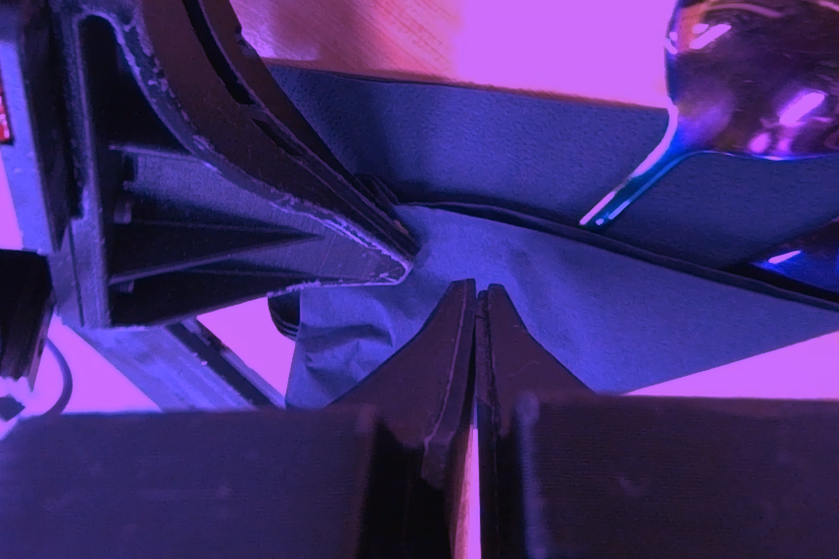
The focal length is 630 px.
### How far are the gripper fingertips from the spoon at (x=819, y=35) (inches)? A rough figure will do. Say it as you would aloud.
Three inches.

